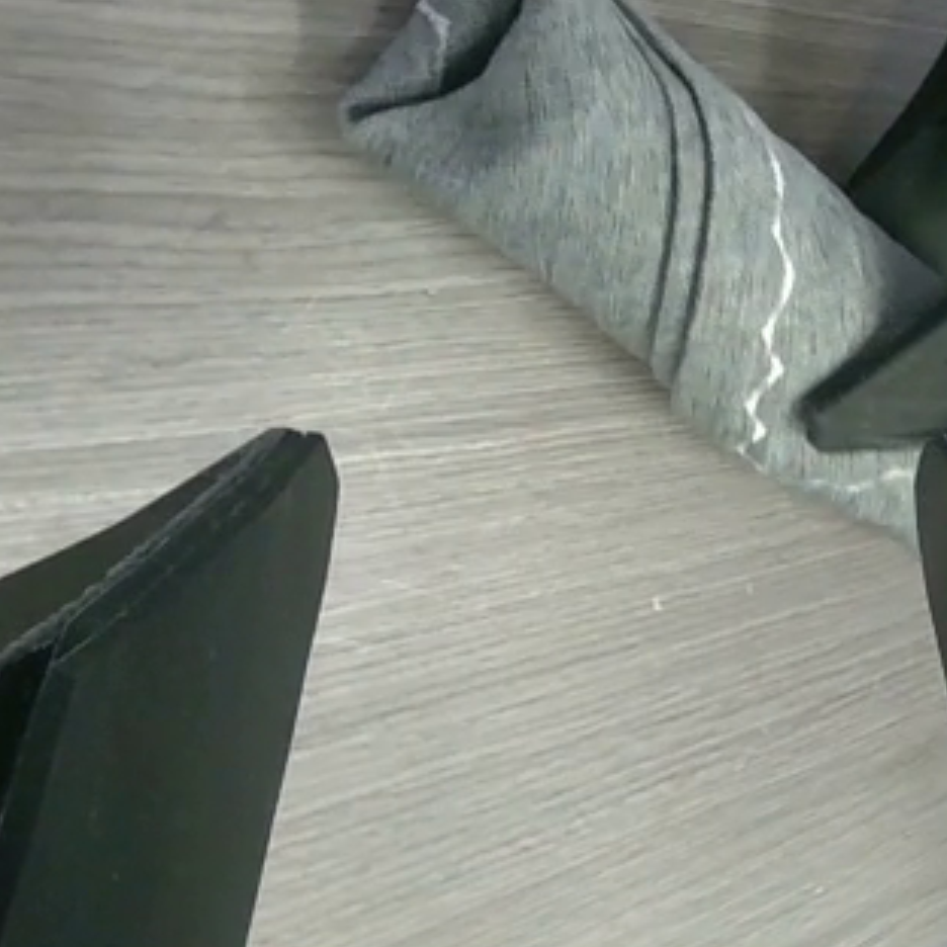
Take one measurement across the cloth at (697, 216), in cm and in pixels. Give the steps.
True size ≈ 5.5 cm
Edges: (604, 328), (770, 131)
Size in the image = √((770 - 604)² + (328 - 131)²) = 258 px
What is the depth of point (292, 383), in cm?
23.7
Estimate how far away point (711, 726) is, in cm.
33.7
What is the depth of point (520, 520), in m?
0.28
